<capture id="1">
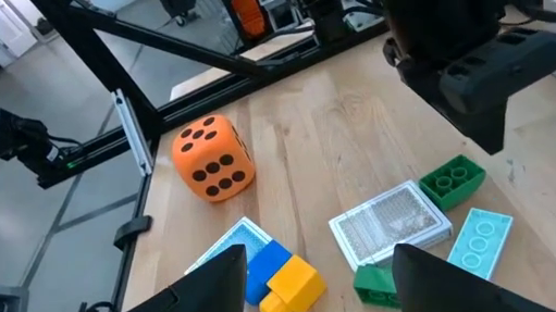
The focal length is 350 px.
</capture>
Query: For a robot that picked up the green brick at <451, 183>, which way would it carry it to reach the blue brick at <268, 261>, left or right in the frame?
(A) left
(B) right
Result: A
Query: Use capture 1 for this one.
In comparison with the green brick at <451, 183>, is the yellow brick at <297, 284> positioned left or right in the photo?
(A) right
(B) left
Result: B
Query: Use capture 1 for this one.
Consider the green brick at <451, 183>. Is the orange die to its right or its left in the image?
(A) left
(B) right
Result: A
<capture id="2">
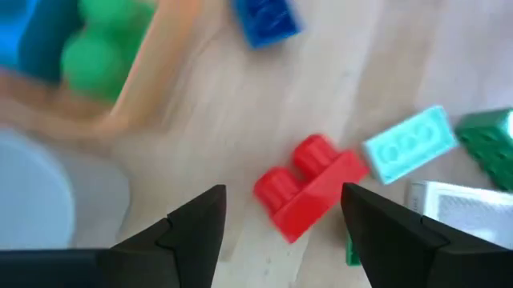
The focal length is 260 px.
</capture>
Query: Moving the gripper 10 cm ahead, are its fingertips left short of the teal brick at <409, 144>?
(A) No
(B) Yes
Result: A
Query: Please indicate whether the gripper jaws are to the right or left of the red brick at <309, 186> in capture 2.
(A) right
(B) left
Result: B
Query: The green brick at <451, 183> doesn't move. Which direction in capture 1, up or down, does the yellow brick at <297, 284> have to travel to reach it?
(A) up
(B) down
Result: A
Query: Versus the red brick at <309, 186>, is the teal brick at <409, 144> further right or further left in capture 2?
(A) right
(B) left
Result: A
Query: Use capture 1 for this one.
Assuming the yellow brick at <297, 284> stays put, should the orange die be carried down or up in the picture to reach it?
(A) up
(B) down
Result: B
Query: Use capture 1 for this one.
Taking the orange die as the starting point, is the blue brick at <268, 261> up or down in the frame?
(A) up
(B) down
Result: B
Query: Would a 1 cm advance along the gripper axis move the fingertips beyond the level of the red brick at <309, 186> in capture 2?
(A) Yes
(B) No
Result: B
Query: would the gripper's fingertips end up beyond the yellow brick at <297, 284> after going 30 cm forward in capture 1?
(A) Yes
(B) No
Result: A
